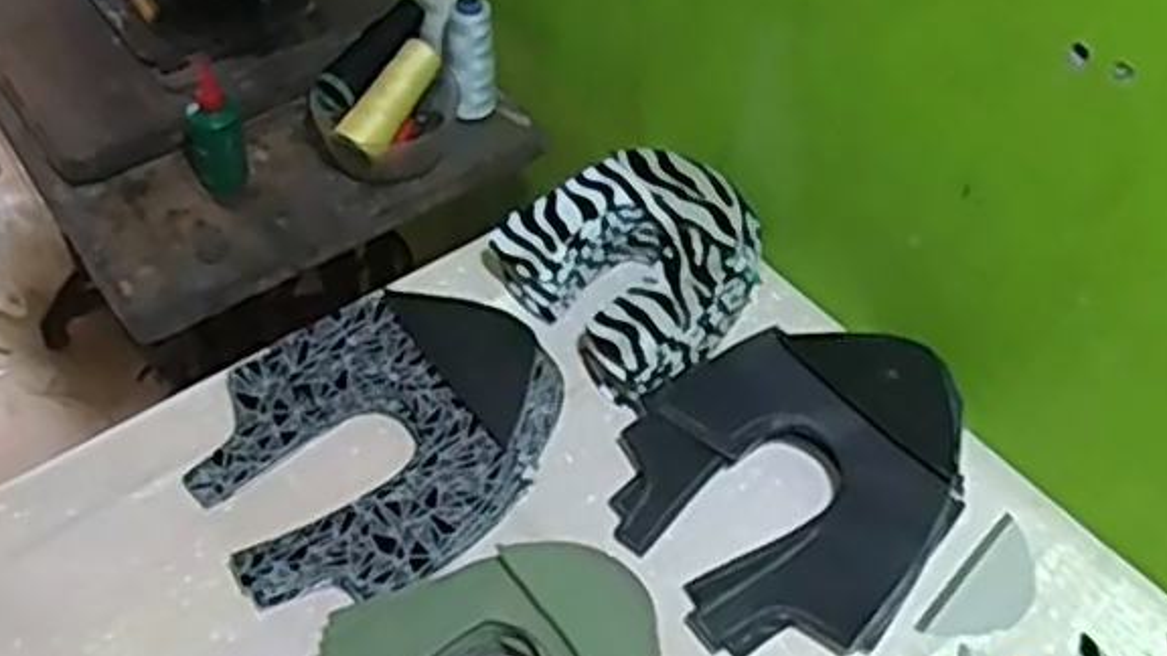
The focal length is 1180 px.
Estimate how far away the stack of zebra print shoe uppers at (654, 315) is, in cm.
86.7
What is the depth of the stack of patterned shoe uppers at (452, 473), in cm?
77.9
